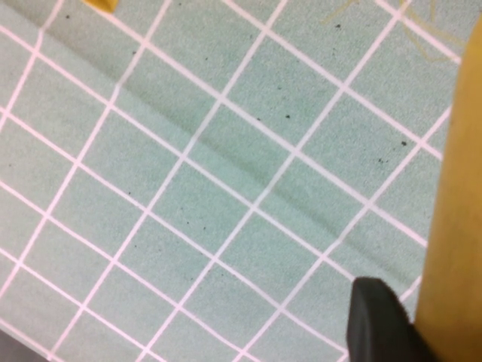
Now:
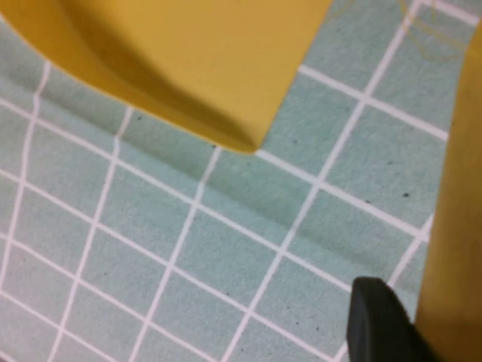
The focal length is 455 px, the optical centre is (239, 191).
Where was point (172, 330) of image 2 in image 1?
[71, 225]
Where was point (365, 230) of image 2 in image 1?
[253, 142]
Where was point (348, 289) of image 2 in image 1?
[233, 193]
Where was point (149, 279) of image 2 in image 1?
[54, 174]
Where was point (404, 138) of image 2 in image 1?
[292, 67]
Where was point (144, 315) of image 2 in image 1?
[45, 209]
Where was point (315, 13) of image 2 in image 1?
out of view
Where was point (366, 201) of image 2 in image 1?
[257, 118]
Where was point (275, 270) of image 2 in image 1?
[174, 173]
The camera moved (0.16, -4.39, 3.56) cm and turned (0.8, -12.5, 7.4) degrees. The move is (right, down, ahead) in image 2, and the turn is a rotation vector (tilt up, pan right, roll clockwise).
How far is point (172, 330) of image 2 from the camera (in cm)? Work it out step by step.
In image 1: (71, 225)
Lens distortion: small
Without the rotation = (71, 225) rotated by (-0.8, 12.5, -7.4) degrees = (182, 244)
Disparity in y = 244 - 330 = -86 px
Pixels from centre = 244 - 191 = 53 px
Depth = (focal length * move down - pixels from centre * move ahead) / disparity = (455 * (-4.39) - 53 * 3.56) / (-86) = (-1997.45 - 188.68) / (-86) = -2186.13 / (-86) = 25.4 cm
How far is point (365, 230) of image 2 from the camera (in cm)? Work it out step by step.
In image 1: (253, 142)
Lens distortion: small
Without the rotation = (253, 142) rotated by (-0.8, 12.5, -7.4) degrees = (348, 139)
Disparity in y = 139 - 230 = -91 px
Pixels from centre = 139 - 191 = -52 px
Depth = (focal length * move down - pixels from centre * move ahead) / disparity = (455 * (-4.39) - (-52) * 3.56) / (-91) = (-1997.45 - (-185.12)) / (-91) = -1812.33 / (-91) = 19.9 cm
